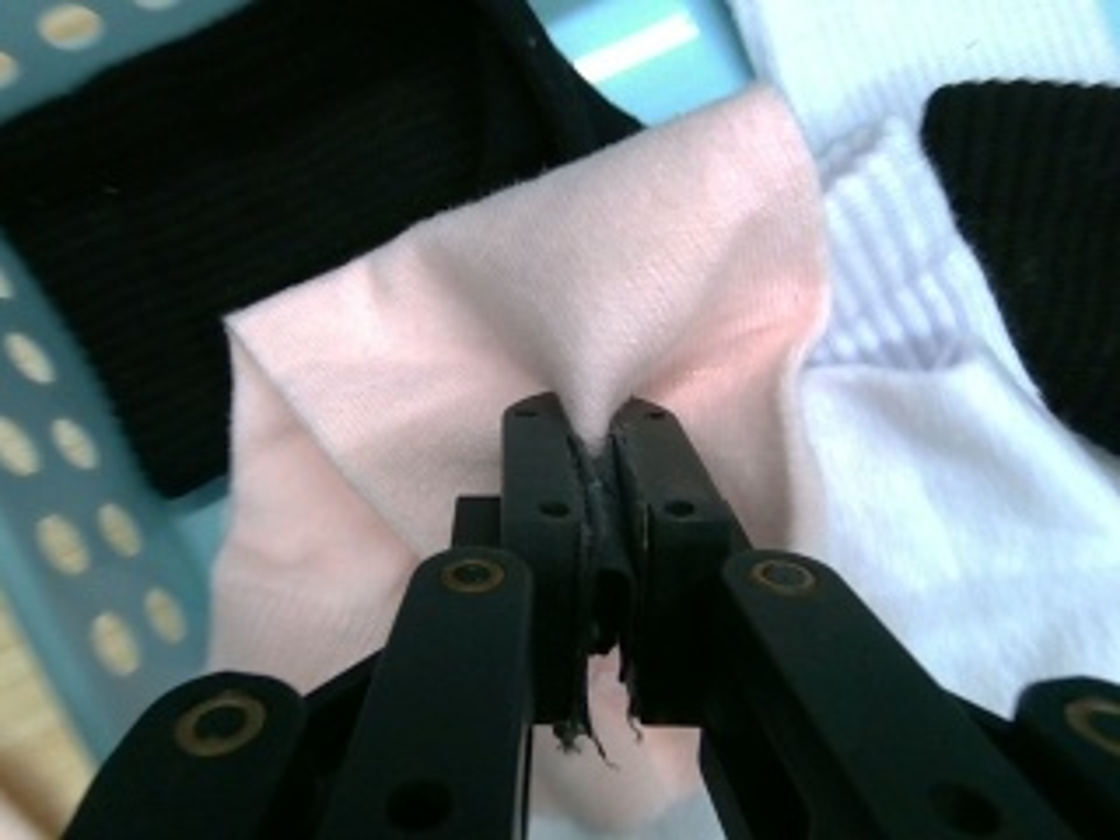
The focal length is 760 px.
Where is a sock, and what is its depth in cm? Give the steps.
Pixel: (274, 141)
Edge pixels: (66, 324), (549, 40)
Apparent span = sqrt((549 - 66)**2 + (324 - 40)**2) = 560 px
Physical span ~ 9.3 cm
Distance from the camera = focal length * physical span / apparent span = 760 * 9.3 / 560 = 12.6 cm
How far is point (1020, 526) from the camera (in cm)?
11.5
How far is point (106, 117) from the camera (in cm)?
12.9
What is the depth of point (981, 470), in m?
0.116
